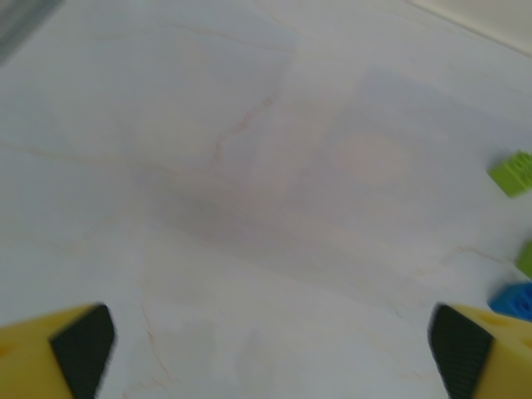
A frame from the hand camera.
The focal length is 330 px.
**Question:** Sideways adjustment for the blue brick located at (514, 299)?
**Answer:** 18.7cm to the right.

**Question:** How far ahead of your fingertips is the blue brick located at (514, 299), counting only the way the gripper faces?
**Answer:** Approximately 12.2cm.

